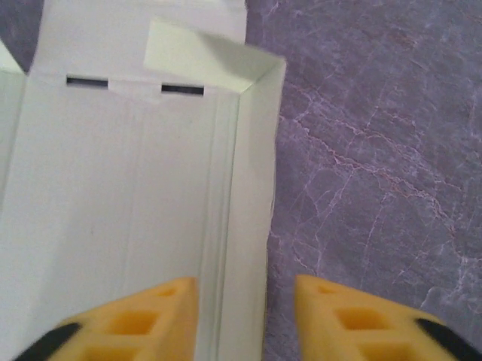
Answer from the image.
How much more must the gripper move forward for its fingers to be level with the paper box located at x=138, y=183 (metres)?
Roughly 0.054 metres
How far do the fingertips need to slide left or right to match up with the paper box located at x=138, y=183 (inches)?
2.0 inches left
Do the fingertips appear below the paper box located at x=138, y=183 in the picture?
Yes
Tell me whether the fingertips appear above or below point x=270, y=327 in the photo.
Above
